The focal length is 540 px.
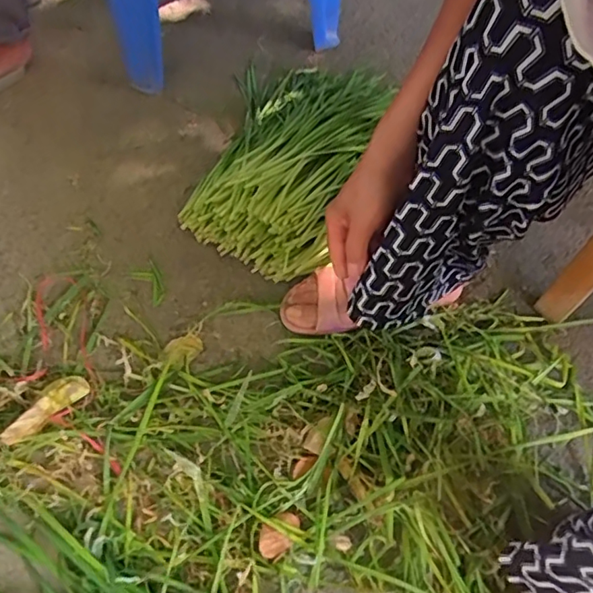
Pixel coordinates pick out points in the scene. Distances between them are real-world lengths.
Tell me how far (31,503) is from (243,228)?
0.37 meters

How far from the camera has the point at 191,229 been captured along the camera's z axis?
71.3cm

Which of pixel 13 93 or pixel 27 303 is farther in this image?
pixel 13 93

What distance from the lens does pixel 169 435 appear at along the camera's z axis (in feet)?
1.81

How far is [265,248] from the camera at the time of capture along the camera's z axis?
2.170ft

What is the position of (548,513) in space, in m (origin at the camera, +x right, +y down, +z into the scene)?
(0.251, 0.216, 0.536)

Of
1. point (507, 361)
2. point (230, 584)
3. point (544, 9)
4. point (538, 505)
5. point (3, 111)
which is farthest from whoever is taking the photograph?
point (3, 111)

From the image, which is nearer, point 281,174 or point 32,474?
point 32,474

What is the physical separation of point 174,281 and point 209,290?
0.151 ft

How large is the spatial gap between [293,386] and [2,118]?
648 mm

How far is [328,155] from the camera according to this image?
0.69 meters

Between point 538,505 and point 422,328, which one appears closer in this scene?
point 538,505

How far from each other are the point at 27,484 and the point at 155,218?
14.59 inches

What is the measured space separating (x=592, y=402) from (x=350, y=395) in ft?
0.93

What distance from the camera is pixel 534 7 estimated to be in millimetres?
310

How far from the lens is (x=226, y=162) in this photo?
2.508 ft

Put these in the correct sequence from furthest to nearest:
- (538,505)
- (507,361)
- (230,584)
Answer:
1. (507,361)
2. (538,505)
3. (230,584)

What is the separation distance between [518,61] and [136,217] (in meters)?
0.54

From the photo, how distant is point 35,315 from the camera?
24.73 inches

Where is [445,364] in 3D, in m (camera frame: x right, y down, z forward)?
(0.164, 0.075, 0.593)

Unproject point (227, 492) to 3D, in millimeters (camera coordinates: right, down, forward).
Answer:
(-66, 189, 518)

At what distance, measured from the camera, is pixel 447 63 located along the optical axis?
1.282 ft

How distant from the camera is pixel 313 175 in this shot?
0.67 meters
